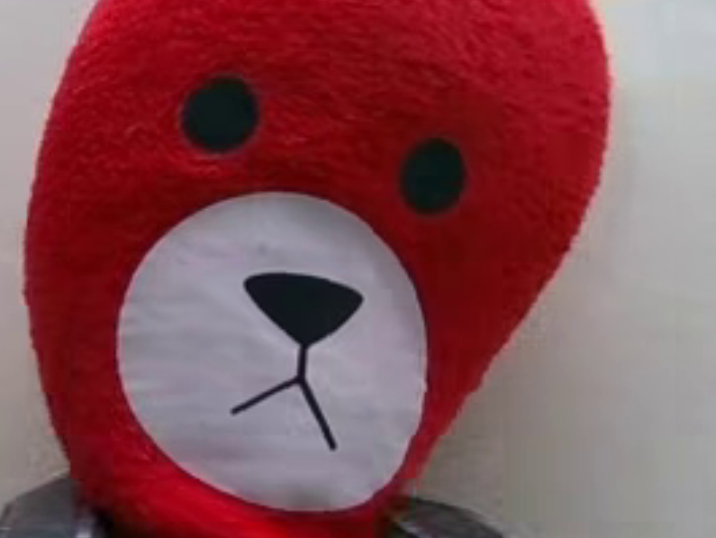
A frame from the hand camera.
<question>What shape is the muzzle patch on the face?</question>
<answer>Roughly round</answer>
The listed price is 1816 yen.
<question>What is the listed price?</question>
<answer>1816 yen</answer>
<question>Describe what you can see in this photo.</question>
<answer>A fuzzy red plush item with a simple animal face fills most of the view, tilted to one side against a plain pale background. It has two dark eyes and a white muzzle with a black nose and mouth lines. Dark grey, partly shiny shapes show at the bottom edge, probably parts of the gripper.</answer>
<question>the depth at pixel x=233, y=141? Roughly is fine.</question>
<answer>approx. 0.09 m</answer>
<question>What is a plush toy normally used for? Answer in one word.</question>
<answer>Play</answer>
